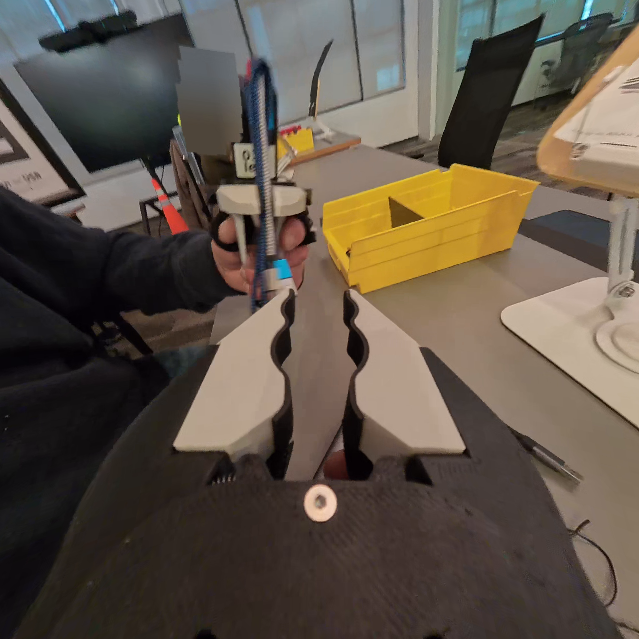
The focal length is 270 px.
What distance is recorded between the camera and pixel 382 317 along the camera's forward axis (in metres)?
0.11

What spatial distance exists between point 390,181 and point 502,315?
2.521 feet

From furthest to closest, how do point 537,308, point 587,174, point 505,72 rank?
point 505,72 > point 537,308 > point 587,174

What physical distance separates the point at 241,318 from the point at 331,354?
0.665 feet

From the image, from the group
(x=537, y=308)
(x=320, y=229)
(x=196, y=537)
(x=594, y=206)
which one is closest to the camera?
(x=196, y=537)

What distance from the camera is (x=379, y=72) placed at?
4.23 metres

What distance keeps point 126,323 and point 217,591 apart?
880mm

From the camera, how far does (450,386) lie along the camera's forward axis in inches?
3.11

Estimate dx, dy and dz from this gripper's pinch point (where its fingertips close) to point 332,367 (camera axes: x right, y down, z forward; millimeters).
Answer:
(16, 77, 192)

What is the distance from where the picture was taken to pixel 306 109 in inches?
169.22

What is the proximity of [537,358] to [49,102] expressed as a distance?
174.91 inches

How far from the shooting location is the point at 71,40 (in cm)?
248.3

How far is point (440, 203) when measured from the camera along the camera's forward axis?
0.57m

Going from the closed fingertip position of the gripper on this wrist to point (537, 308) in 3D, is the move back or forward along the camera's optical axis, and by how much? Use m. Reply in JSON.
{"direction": "forward", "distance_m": 0.181}

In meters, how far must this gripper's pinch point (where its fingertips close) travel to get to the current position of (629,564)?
0.25

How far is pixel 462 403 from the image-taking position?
7.4cm

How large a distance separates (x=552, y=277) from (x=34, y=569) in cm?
60.9

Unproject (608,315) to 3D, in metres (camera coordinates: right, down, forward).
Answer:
(0.325, -0.005, 0.302)

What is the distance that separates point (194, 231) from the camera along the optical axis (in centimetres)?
35.0

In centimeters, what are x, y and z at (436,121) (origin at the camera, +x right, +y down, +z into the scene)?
(195.4, -331.0, 447.8)

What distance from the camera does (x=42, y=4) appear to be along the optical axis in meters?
3.09

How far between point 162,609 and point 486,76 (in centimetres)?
155.9

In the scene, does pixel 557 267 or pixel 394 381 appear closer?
pixel 394 381

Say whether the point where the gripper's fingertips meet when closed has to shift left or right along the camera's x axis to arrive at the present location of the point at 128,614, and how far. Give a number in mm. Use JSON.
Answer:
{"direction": "left", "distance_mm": 27}

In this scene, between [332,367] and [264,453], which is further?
[332,367]

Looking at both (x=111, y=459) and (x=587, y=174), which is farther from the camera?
(x=587, y=174)

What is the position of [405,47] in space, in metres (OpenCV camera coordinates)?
(1.311, -4.125, 4.070)
